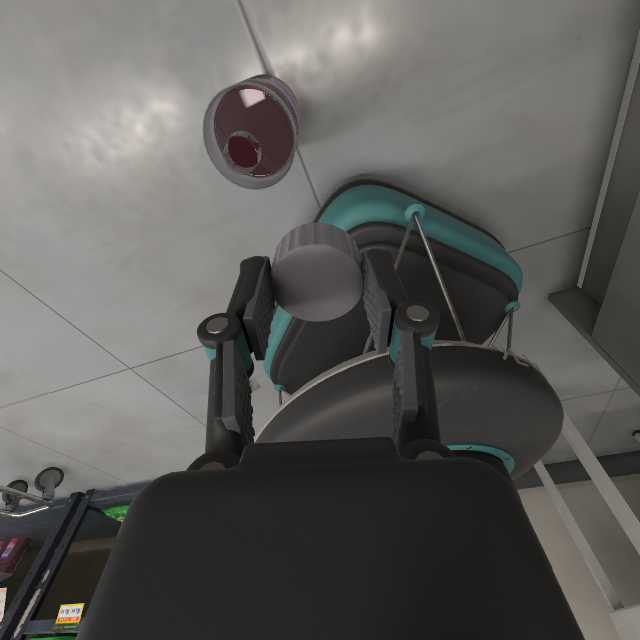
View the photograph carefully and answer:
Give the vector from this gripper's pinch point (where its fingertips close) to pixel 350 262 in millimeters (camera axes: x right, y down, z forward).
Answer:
(14, -12, -7)

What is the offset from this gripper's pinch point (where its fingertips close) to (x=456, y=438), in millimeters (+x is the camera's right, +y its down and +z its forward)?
(146, 139, 178)

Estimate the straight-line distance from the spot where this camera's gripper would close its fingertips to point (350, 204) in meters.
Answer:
0.36

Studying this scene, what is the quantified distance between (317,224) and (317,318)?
0.05m

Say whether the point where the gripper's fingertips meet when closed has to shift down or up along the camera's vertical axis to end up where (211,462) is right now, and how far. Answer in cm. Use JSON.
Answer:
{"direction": "down", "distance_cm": 4.5}

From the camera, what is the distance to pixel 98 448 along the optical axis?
1260mm

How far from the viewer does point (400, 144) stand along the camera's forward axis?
510mm

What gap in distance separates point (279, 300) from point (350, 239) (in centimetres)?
4.5

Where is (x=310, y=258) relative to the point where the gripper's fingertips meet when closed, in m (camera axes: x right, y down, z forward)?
(-0.003, -0.013, -0.008)

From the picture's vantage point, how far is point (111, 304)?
0.74m

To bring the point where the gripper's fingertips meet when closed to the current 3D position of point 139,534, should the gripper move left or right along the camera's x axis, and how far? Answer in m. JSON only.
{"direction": "left", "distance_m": 0.028}

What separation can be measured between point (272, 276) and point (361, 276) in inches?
1.59

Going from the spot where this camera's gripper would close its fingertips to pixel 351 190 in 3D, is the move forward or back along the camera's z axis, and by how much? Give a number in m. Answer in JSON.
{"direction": "forward", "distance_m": 0.360}

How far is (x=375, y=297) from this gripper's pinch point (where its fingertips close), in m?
0.03

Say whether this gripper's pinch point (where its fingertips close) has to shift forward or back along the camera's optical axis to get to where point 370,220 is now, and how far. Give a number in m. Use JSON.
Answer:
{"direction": "forward", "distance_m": 0.318}

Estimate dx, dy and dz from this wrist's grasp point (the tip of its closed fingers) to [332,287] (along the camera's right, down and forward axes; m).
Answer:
(0.007, -0.002, 0.002)

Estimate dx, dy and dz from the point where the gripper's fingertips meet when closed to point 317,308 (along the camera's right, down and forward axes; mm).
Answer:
(0, 8, 11)

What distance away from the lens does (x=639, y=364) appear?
0.51m

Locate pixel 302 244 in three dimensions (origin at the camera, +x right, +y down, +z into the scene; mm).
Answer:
(-7, -32, 126)

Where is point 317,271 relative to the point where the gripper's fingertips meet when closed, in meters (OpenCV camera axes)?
(0.000, -0.008, -0.004)
